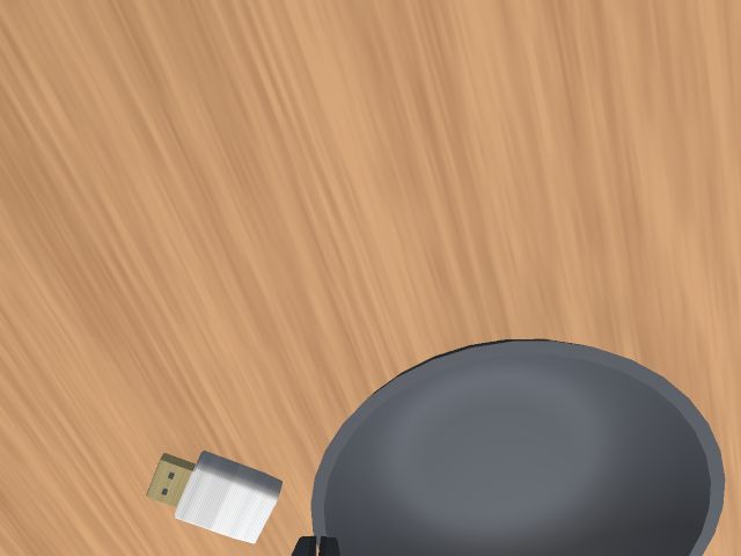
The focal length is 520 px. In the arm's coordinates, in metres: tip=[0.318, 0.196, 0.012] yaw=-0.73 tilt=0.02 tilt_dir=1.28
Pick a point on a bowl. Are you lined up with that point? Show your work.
Bowl: pixel (522, 460)
Spot straight below the gripper: (319, 537)
Offset right in the picture ≈ 0.051 m
Offset up in the picture ≈ 0.009 m
Picture right, in the arm's axes = (cos(yaw), sin(yaw)) = (cos(-0.73), sin(-0.73)) = (0.745, -0.667)
Picture up, in the arm's axes = (-sin(yaw), cos(yaw)) = (0.667, 0.745)
Move = offset right × picture right + offset up × picture up = 0.051 × (0.745, -0.667) + 0.009 × (0.667, 0.745) = (0.044, -0.027) m
Goal = tip + move = (0.318, 0.196) + (0.044, -0.027) = (0.362, 0.169) m
Length of the move = √(0.044² + (-0.027)²) = 0.052 m
Lined up (within 0.02 m)? 0.052 ≥ 0.02, so no
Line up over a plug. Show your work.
Plug: pixel (217, 494)
Spot straight below the gripper: (319, 537)
Offset right in the picture ≈ -0.029 m
Offset up in the picture ≈ -0.003 m
Picture right, in the arm's axes = (cos(yaw), sin(yaw)) = (cos(-0.73), sin(-0.73)) = (0.745, -0.667)
Picture up, in the arm's axes = (-sin(yaw), cos(yaw)) = (0.667, 0.745)
Move = offset right × picture right + offset up × picture up = -0.029 × (0.745, -0.667) + (-0.003) × (0.667, 0.745) = (-0.024, 0.017) m
Goal = tip + move = (0.318, 0.196) + (-0.024, 0.017) = (0.294, 0.213) m
Length of the move = √((-0.024)² + 0.017²) = 0.029 m
Lined up already (within 0.02 m)? 0.029 ≥ 0.02, so no
